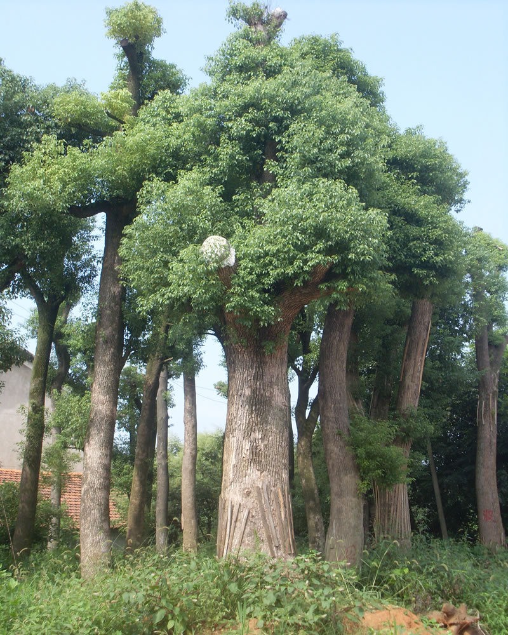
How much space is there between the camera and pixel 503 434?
18.5m

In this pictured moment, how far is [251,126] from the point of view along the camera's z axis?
32.9ft

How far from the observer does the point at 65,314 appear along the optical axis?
61.3 feet

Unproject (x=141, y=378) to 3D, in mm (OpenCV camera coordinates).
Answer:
(-4043, 2198, 19625)

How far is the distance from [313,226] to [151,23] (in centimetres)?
789

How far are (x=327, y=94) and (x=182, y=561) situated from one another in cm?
850

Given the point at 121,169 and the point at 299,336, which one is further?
the point at 299,336

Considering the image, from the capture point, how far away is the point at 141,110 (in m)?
12.0

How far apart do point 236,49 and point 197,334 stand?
666cm

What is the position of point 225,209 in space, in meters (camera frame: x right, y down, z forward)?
(-0.51, -1.96, 9.95)

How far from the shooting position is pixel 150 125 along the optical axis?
11.2 meters

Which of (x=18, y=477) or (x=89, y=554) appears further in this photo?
(x=18, y=477)

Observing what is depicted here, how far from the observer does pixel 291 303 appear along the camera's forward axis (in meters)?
8.78

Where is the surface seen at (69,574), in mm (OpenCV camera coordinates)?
(-2963, 4136, 8789)

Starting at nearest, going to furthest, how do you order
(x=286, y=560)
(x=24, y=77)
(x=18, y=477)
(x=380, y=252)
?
(x=286, y=560) < (x=380, y=252) < (x=24, y=77) < (x=18, y=477)

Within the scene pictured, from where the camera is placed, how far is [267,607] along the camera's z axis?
16.5 feet

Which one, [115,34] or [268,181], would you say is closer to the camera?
[268,181]

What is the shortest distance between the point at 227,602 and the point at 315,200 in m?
5.75

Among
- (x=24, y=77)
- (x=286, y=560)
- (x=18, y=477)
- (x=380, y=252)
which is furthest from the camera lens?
(x=18, y=477)

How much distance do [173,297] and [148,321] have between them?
11.9 ft

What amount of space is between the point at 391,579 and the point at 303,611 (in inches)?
112

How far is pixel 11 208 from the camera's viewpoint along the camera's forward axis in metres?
10.6

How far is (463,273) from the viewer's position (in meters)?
12.1
